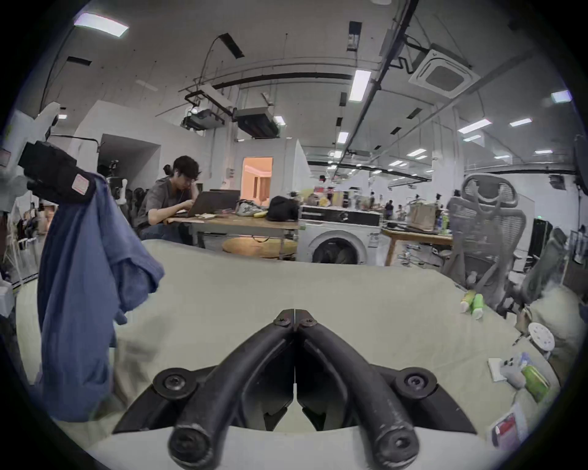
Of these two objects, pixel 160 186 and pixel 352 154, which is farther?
pixel 352 154

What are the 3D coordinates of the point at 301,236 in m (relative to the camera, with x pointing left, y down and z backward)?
(-0.051, 0.007, -1.214)

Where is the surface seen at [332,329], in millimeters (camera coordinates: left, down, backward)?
(-99, 241, -400)

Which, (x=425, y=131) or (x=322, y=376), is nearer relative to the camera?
(x=322, y=376)

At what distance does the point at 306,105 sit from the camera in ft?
18.391

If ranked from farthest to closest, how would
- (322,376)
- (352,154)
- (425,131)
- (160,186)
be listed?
(352,154)
(425,131)
(160,186)
(322,376)

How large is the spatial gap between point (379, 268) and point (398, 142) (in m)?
8.083

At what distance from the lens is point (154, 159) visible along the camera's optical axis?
3.452m

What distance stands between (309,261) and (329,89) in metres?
6.315

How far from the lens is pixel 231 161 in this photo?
5.709m

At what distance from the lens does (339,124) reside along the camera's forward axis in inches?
234.84

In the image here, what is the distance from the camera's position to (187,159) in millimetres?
1129

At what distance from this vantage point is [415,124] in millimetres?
5011

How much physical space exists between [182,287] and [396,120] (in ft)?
27.807

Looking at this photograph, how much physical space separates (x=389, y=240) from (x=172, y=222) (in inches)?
64.43

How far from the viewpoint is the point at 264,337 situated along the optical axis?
0.076 metres

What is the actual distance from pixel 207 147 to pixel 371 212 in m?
6.149

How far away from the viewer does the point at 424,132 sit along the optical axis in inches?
183.46

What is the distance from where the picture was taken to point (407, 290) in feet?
1.961

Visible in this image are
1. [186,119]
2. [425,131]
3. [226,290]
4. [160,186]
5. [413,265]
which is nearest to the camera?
[226,290]

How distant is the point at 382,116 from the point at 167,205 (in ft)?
25.456

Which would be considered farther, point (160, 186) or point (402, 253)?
point (402, 253)

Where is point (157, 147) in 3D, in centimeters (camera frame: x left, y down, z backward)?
(371.0, -238.4, -337.1)
